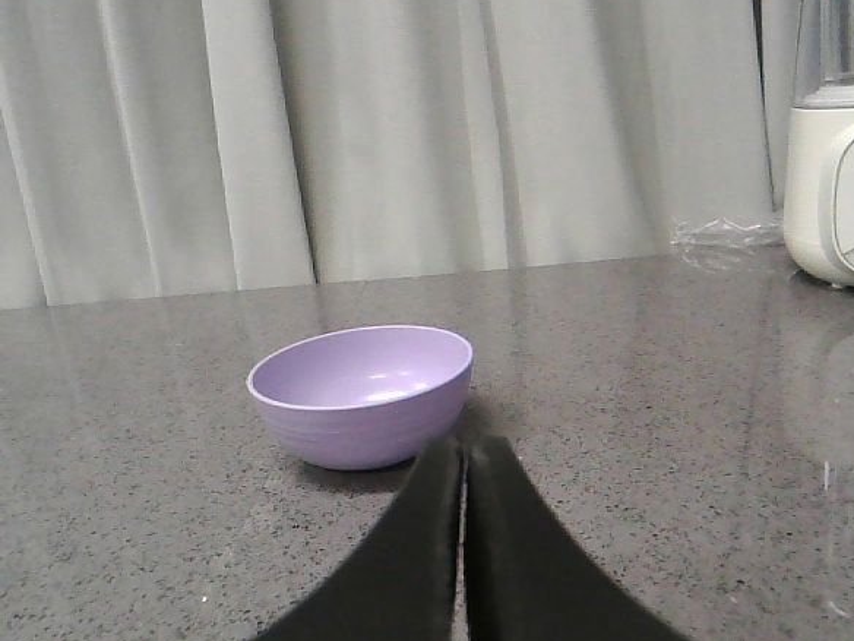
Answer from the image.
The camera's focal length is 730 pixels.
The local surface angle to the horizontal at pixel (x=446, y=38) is 86°.
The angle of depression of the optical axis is 17°.
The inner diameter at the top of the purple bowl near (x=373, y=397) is 12.7 cm.
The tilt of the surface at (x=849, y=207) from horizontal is 89°.
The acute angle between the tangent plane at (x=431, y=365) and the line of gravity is 21°.
